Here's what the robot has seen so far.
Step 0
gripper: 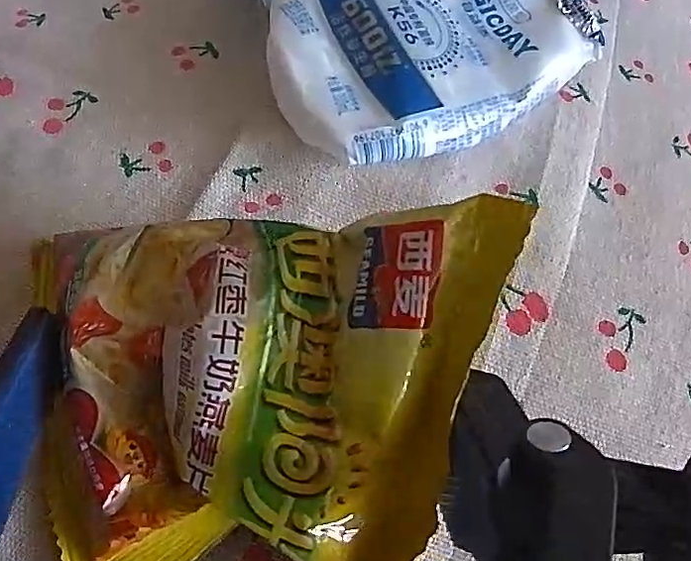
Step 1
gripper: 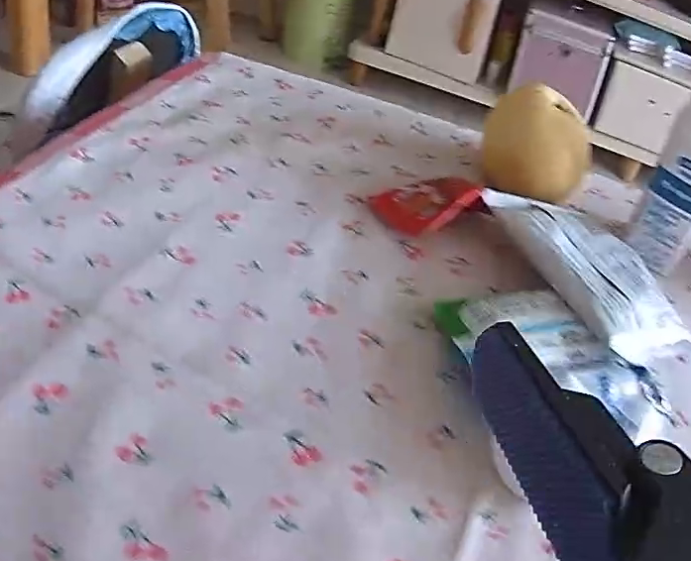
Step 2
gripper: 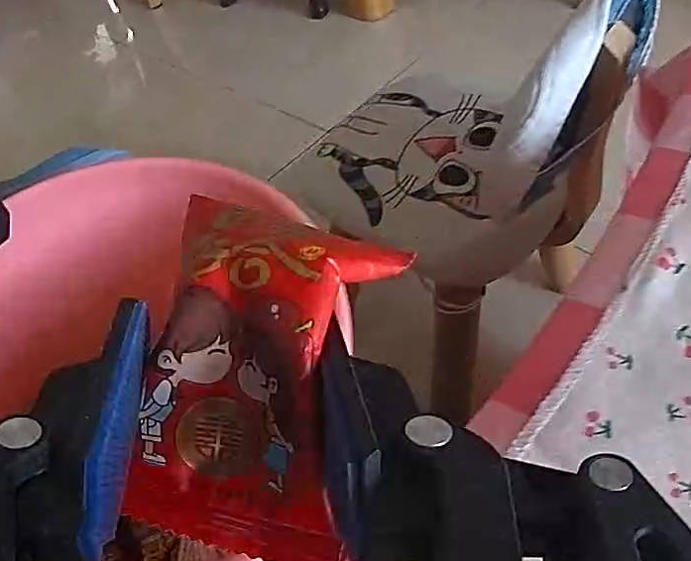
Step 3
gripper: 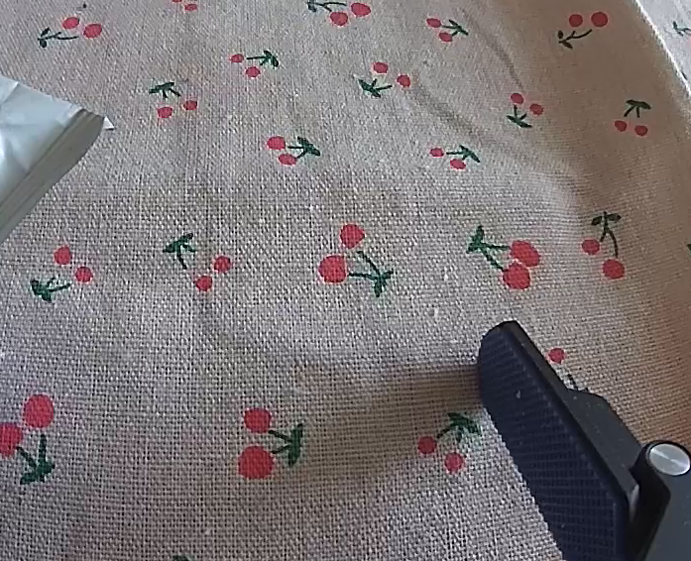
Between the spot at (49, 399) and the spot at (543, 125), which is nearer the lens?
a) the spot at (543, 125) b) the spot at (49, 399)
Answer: b
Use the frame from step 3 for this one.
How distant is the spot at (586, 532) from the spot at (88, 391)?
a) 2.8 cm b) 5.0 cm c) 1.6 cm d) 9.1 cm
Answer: d
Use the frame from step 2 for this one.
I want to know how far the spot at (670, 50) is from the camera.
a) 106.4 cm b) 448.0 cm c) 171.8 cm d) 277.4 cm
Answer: a
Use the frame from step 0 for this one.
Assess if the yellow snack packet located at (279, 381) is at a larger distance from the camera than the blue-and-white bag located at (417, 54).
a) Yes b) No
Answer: b
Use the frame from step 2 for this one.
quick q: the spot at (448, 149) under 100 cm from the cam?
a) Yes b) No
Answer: a
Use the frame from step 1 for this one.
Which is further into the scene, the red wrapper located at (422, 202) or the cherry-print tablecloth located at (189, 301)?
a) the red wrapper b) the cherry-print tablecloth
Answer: a
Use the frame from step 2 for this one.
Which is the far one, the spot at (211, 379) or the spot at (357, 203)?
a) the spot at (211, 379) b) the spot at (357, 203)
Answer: b
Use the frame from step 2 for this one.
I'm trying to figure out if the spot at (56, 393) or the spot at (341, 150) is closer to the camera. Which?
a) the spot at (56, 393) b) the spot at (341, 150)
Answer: a
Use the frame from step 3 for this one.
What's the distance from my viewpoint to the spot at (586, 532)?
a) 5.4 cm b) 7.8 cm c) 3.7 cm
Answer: b
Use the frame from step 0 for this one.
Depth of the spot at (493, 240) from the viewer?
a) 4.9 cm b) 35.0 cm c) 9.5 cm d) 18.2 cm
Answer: c
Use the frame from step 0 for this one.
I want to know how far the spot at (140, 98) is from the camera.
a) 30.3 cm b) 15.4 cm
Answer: b
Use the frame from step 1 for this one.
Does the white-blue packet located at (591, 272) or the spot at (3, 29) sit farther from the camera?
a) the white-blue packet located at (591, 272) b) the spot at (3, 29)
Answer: b
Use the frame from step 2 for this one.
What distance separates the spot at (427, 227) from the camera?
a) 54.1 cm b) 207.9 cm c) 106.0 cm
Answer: a
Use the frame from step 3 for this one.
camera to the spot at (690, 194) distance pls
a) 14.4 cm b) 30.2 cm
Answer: a
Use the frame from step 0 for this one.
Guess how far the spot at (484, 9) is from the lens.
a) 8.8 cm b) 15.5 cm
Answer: b
